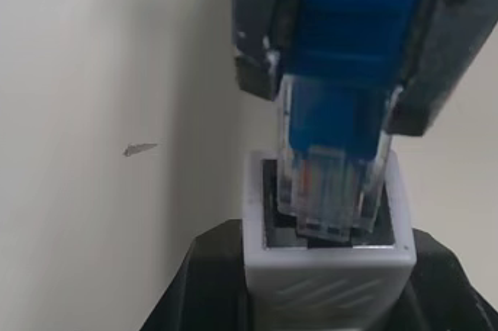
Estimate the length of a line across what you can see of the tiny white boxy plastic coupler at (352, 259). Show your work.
True size ≈ 2.0 cm
Endpoints: (244, 259), (415, 259)
Size in pixels = 415 − 244 = 171 px
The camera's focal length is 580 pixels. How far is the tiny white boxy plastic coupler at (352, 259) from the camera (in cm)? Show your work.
Distance = focal length × true size ÷ size in pixels = 580 × 2.0 ÷ 171 = 6.8 cm
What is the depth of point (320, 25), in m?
0.056
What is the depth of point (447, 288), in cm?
7.0
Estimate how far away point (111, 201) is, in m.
0.111
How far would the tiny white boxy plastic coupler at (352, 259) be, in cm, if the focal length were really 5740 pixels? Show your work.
Distance = focal length × true size ÷ size in pixels = 5740 × 2.0 ÷ 171 = 67.1 cm
